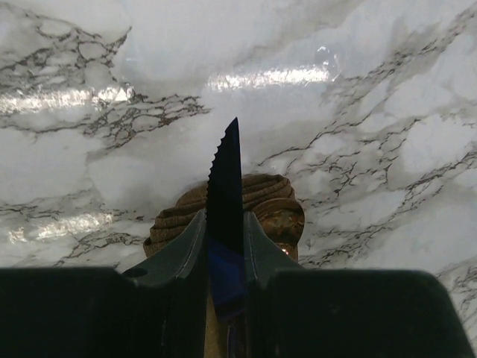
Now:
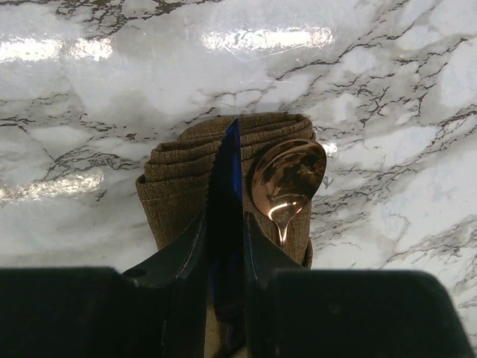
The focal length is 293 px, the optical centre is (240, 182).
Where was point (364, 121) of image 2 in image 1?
[337, 191]
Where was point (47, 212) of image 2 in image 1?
hidden
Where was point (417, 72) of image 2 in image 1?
[379, 149]
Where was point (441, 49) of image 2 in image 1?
[398, 129]
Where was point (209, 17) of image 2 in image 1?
[200, 124]
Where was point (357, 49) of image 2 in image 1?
[325, 136]
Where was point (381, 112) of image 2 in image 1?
[352, 182]
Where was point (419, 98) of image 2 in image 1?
[385, 169]
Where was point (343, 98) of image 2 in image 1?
[317, 175]
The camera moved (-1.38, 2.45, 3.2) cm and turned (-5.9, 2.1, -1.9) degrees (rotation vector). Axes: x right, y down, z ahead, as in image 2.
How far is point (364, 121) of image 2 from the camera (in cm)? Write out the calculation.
Match in image 1: (337, 191)
Lens distortion: small
With the camera's turn undone = (337, 191) rotated by (5.9, -2.1, 1.9) degrees = (326, 164)
Shift in y = 164 - 121 = 43 px
Pixels from centre = 164 - 182 = -18 px
Depth = (focal length * move down - pixels from centre * move ahead) / shift = (293 * 2.45 - (-18) * 3.2) / 43 = (717.85 - (-57.6)) / 43 = 775.45 / 43 = 18.0 cm
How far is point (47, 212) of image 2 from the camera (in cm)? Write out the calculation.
Match in image 1: hidden, so can't triangulate
Estimated depth: about 14.9 cm
